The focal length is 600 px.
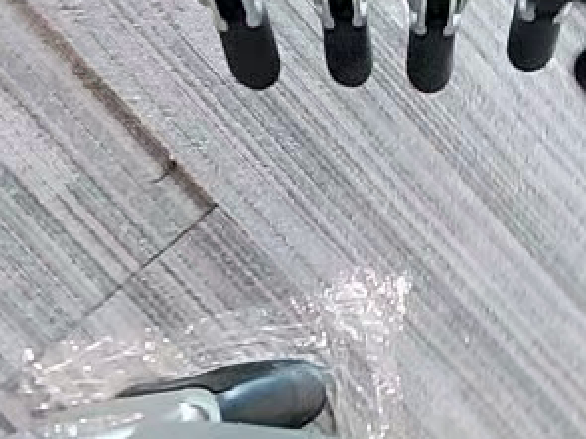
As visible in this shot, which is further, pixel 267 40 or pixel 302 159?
pixel 302 159

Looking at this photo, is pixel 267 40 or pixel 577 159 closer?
pixel 267 40

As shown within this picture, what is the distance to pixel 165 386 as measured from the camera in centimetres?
54.0

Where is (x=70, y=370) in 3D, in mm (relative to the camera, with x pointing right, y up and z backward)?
(-179, -122, -540)

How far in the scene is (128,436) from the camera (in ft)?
0.547

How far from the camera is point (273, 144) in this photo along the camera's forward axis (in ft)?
1.772

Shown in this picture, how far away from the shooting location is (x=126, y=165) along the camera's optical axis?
538mm

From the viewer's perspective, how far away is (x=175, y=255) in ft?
1.769

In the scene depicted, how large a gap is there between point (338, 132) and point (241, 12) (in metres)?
0.401

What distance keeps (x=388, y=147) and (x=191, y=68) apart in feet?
0.615

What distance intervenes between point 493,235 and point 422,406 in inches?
6.57

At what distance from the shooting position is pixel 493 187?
54.4 cm

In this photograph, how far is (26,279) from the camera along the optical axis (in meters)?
0.542

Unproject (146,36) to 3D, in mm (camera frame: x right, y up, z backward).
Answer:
(-125, 159, -533)

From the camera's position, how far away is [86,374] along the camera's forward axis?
1.771 feet

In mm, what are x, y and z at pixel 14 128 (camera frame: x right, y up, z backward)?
(-228, 78, -537)

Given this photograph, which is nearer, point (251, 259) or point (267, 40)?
point (267, 40)

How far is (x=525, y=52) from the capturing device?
0.164 meters

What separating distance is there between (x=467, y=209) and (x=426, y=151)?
0.067 metres

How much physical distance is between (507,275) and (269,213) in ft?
0.747

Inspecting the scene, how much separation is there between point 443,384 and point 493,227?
14.9 centimetres
